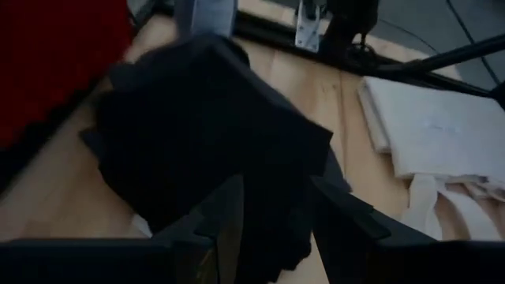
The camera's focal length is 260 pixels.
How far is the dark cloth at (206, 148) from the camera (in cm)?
31.3
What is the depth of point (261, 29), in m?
0.528
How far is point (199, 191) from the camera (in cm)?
27.9
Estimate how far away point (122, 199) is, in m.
0.288
